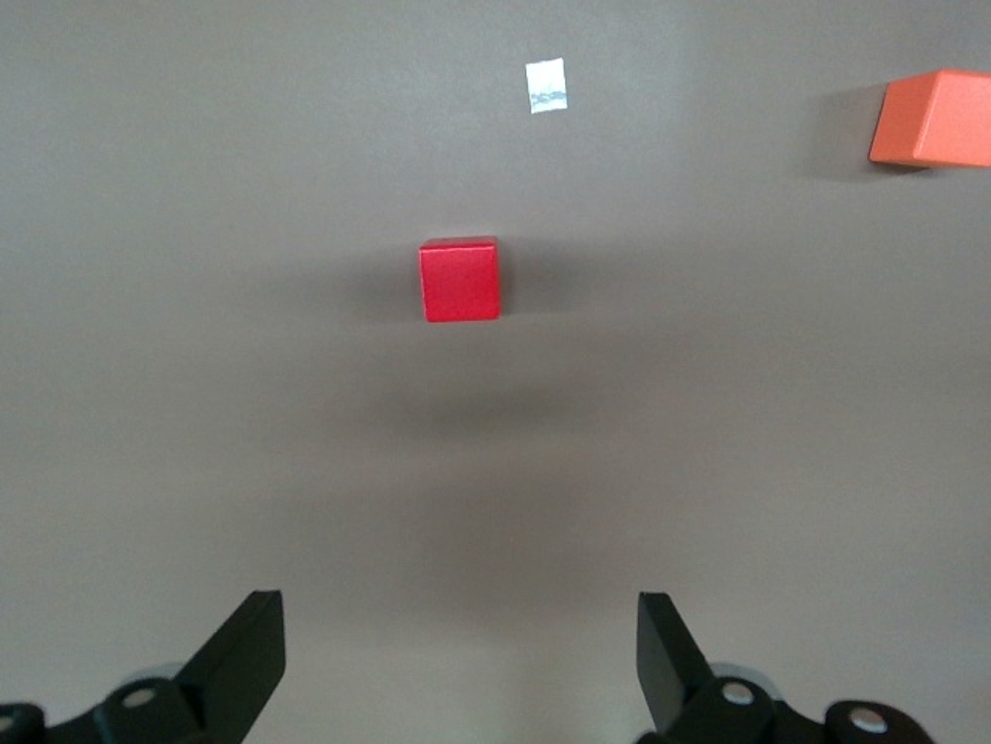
Prompt: Point to an orange block, then give the depth in cm. If it isn't there, say "skip".
Response: [934, 118], 35.2 centimeters

